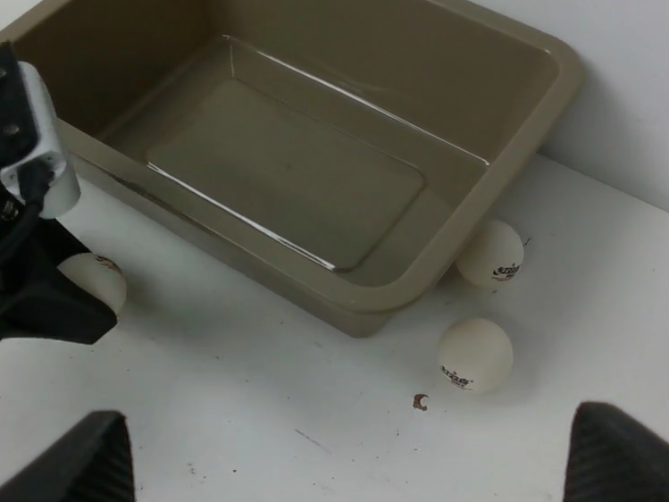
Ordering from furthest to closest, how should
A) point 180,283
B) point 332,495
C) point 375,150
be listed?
1. point 375,150
2. point 180,283
3. point 332,495

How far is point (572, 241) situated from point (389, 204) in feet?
0.392

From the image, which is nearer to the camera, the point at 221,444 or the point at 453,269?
the point at 221,444

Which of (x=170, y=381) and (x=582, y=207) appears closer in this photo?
(x=170, y=381)

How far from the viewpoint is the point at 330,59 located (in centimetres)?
59.4

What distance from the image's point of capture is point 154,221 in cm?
52.4

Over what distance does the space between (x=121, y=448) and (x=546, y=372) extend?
38.9 cm

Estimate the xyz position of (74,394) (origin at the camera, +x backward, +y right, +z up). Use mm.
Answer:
(-451, -145, -80)

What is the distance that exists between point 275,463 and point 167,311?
0.382ft

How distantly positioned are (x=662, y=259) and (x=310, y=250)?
0.222 metres

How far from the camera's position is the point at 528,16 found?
508mm

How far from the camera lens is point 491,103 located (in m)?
0.538

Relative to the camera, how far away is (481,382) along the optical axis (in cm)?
43.2

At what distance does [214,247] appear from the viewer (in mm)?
485

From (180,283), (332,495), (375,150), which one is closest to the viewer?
(332,495)

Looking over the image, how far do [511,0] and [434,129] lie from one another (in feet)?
0.346

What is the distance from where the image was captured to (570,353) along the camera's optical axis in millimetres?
473

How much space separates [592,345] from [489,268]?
0.250 feet

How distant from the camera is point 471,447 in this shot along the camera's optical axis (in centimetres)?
43.8

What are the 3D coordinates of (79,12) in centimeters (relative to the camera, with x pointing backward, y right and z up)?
(-52.3, -16.4, 15.4)

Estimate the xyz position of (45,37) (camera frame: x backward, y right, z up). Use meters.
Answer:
(-0.507, -0.181, 0.133)

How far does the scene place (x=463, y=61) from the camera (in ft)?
1.738

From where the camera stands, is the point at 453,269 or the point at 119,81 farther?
the point at 119,81
